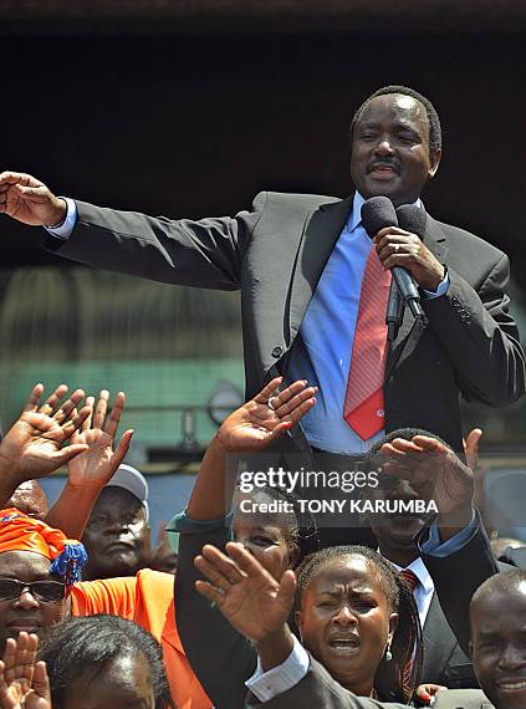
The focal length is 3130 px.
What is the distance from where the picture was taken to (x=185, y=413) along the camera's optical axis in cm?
1121

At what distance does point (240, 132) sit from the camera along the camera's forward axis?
466 inches

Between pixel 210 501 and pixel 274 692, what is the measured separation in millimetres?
1016

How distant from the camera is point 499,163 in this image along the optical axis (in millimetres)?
11716

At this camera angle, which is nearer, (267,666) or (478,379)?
(267,666)

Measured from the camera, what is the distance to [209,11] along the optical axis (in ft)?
38.1

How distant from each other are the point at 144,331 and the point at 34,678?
5.33m

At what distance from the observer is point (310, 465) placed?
23.0ft

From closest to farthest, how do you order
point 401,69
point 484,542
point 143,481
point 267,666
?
1. point 267,666
2. point 484,542
3. point 143,481
4. point 401,69

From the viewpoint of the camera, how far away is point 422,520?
6.93 metres

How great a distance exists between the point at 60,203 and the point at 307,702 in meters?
2.02

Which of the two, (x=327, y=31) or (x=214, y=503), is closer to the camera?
(x=214, y=503)

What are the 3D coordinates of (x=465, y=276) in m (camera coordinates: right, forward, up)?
(0.48, 7.40, 0.18)

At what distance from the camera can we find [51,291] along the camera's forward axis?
1157 cm

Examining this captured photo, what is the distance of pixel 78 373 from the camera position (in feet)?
37.2

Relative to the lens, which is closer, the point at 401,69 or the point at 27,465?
the point at 27,465

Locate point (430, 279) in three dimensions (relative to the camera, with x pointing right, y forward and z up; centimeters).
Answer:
(37, 686, 16)

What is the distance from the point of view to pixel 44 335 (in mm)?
11455

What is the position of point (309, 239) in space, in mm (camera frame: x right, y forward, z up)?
(109, 7419, 273)

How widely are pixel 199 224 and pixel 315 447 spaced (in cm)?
67

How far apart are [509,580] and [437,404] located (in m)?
1.06

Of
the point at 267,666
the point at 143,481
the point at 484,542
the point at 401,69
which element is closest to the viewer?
the point at 267,666

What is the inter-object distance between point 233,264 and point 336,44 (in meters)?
4.43
